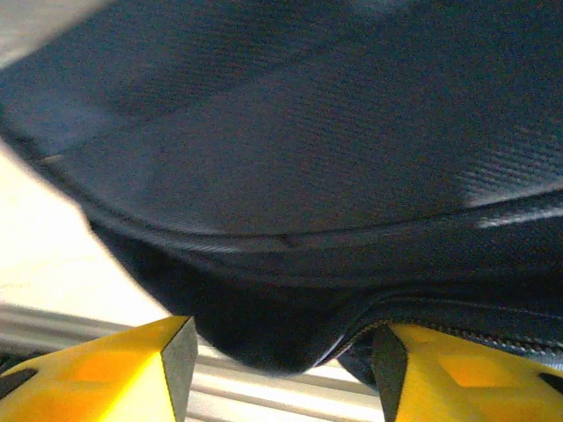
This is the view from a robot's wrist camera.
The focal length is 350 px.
The distance between the lens and point (479, 361) is 6.9 centimetres.
Between point (461, 294) and point (24, 289), the one that comes first in depth is point (461, 294).
The real-world distance between point (161, 408) and point (24, 289) is approximately 28.5 centimetres.
From the viewpoint of this photo, point (515, 315) is 7.8 centimetres away.
From the lens, point (161, 408) is about 7.0 centimetres away.
Out of point (58, 374) and point (58, 208), the one further from the camera is point (58, 208).
